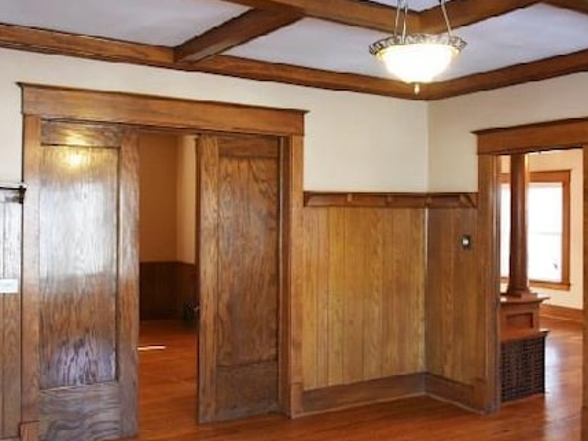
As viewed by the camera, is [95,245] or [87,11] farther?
[95,245]

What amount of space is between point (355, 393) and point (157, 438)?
166 cm

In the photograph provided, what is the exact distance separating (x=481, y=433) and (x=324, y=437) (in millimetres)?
1121

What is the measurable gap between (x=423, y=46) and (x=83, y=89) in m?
2.51

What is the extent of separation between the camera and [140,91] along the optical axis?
14.7 feet

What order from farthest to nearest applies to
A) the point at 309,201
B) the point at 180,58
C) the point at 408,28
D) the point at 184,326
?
1. the point at 184,326
2. the point at 309,201
3. the point at 180,58
4. the point at 408,28

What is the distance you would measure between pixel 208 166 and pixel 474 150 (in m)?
2.14

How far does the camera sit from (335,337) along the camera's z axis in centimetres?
533

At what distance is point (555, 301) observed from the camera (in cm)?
1000

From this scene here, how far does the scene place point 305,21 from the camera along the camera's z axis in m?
3.78

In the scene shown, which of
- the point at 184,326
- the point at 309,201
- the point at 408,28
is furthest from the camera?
the point at 184,326

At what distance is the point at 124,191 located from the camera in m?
4.49

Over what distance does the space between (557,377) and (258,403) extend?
3095 millimetres

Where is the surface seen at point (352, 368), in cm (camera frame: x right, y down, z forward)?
(46, 118, 542)

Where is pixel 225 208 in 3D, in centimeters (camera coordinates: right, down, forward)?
(-50, -9, 493)

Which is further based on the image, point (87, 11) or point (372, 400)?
point (372, 400)

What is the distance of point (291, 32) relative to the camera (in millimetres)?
4023

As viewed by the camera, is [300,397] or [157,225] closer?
[300,397]

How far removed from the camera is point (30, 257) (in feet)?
13.4

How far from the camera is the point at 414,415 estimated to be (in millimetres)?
5213

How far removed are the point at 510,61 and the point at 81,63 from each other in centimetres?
291

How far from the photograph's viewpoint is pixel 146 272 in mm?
9521

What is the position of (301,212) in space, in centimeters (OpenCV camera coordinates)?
(6, -6, 512)
